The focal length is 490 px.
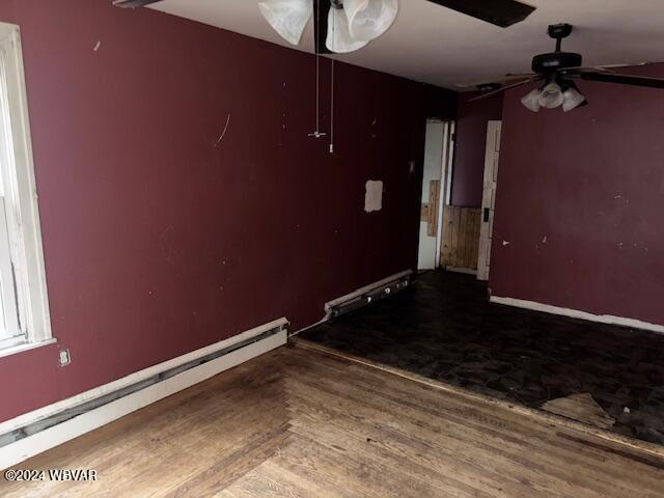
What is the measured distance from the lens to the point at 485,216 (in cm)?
609

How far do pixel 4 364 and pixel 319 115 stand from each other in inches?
114

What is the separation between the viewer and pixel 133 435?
9.08ft

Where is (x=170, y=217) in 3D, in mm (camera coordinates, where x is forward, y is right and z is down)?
(3121, -1038, -204)

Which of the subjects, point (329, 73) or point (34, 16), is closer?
point (34, 16)

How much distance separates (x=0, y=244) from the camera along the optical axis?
2467 mm

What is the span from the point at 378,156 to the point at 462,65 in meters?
1.18

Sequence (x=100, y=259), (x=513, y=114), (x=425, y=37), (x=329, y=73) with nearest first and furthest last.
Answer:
(x=100, y=259), (x=425, y=37), (x=329, y=73), (x=513, y=114)

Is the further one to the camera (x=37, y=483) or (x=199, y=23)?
(x=199, y=23)

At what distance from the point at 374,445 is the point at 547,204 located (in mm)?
3333

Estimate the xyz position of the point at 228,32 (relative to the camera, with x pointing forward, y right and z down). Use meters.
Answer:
(3.31, -0.70, -1.48)

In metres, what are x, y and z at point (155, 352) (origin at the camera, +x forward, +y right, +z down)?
(3.13, -1.14, 0.67)

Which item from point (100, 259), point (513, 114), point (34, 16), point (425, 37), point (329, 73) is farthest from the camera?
point (513, 114)

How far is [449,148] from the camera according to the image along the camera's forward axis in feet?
21.4

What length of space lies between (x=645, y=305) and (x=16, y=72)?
516cm

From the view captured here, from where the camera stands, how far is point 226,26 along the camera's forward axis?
3.21 m

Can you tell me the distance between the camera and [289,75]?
3834 millimetres

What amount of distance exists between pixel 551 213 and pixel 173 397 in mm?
3933

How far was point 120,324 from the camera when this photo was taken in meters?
2.93

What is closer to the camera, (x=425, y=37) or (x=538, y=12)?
(x=538, y=12)

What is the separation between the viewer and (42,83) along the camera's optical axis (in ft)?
7.94

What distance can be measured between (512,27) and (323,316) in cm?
281

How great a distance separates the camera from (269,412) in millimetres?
3041
